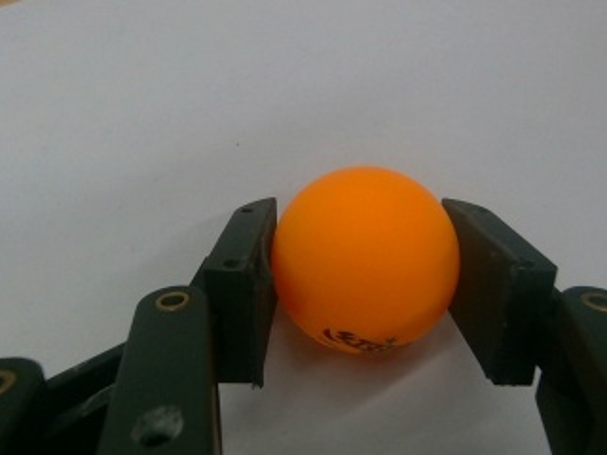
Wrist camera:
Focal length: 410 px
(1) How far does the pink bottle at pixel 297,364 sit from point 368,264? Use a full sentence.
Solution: This image doesn't seem to have a pink bottle in it.
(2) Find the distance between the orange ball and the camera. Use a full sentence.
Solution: The z-distance from the camera to the orange ball is 0.070 meters.
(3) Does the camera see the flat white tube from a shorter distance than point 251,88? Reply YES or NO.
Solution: I don't see a flat white tube.
